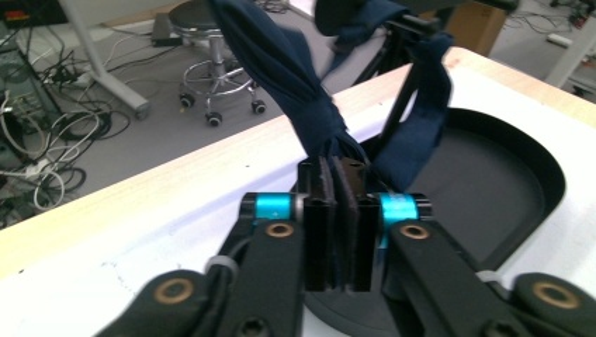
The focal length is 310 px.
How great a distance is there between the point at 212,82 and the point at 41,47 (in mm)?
962

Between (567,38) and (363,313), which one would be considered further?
(567,38)

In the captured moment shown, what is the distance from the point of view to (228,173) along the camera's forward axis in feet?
1.03

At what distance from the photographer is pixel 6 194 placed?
1.02 meters

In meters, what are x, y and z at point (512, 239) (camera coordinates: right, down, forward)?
(0.188, 0.062, 0.266)

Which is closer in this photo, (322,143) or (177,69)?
(322,143)

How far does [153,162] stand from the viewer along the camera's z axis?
46.60 inches

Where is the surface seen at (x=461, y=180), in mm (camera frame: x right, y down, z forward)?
(171, 12, 318)

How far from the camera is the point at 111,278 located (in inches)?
9.13

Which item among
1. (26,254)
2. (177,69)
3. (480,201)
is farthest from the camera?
(177,69)

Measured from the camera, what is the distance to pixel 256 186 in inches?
11.84

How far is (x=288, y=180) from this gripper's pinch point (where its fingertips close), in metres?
0.19

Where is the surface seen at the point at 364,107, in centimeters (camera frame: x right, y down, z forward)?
(9.2, -8.5, 42.2)

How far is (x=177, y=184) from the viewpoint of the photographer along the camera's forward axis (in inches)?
12.17

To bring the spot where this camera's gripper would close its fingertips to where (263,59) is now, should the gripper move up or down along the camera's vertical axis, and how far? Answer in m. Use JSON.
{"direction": "up", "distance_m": 0.044}

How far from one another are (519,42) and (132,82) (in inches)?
102.22

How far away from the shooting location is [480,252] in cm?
26.2

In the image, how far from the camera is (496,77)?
50.4 cm

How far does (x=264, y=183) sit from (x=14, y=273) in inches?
8.18

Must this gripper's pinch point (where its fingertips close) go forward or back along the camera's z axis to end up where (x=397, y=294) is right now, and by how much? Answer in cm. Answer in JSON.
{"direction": "back", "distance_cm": 4.5}

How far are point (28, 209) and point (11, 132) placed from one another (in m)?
0.35

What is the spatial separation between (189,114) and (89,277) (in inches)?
49.39

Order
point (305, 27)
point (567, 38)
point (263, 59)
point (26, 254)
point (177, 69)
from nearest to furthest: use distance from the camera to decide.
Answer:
point (263, 59)
point (26, 254)
point (177, 69)
point (305, 27)
point (567, 38)

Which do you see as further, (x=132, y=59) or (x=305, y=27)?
(x=305, y=27)

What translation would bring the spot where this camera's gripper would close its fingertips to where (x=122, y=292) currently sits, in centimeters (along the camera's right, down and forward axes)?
(-14.0, 8.5, 11.1)

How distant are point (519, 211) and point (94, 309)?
1.222ft

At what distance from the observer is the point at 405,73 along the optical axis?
503 mm
